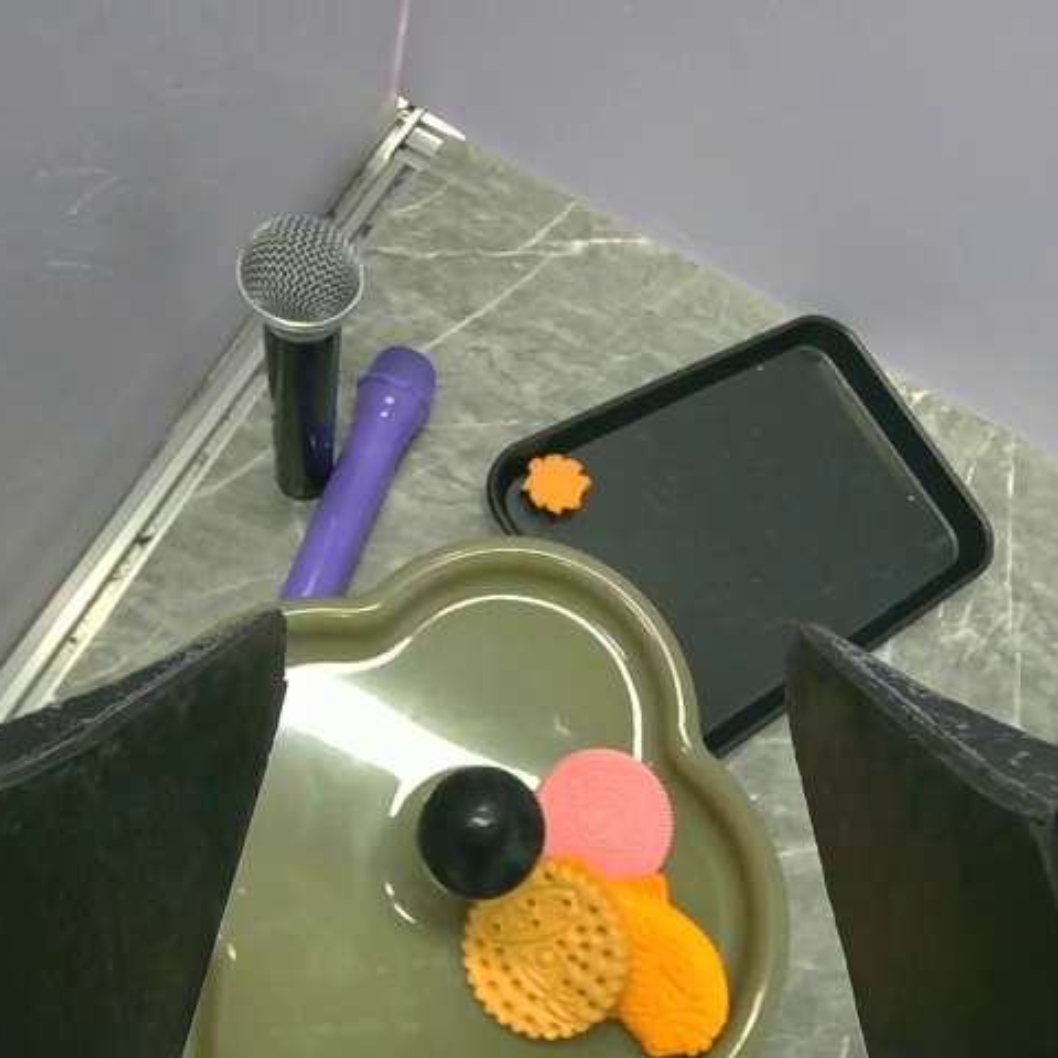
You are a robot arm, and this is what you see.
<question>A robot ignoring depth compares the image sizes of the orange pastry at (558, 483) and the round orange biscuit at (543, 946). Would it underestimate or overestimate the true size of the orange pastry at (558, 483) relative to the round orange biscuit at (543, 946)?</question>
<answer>underestimate</answer>
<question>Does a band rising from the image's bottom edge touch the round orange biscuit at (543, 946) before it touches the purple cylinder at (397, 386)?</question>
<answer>yes</answer>
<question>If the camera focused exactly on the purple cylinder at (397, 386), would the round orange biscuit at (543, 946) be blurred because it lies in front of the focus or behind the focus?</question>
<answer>in front of the focus</answer>
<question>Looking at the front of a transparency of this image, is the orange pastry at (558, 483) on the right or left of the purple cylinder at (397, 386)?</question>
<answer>right</answer>
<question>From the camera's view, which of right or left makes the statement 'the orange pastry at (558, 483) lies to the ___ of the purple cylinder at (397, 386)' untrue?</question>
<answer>left</answer>
